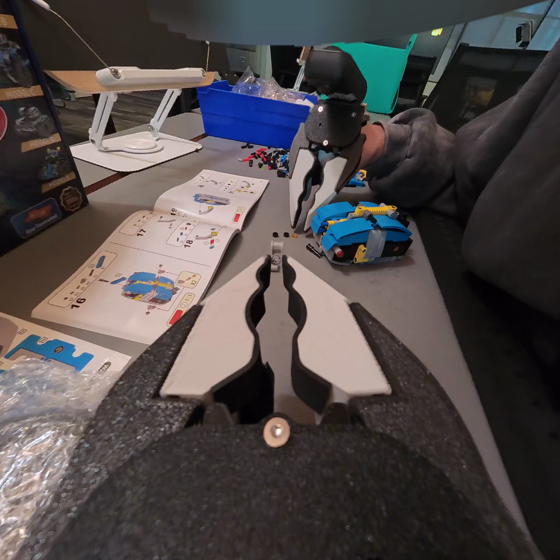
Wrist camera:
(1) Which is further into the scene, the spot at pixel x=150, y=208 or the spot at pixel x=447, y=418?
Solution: the spot at pixel x=150, y=208
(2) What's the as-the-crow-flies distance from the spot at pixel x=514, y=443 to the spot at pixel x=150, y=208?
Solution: 44.7 centimeters
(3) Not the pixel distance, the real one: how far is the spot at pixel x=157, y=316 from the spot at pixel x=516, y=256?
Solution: 32.6 centimeters
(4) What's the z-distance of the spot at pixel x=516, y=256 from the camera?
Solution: 21.0 centimeters
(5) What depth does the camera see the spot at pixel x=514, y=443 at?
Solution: 15.9 centimeters
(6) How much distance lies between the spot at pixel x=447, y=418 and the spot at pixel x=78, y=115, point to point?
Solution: 412.1 centimeters
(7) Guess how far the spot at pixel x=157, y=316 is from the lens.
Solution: 21.0 centimeters
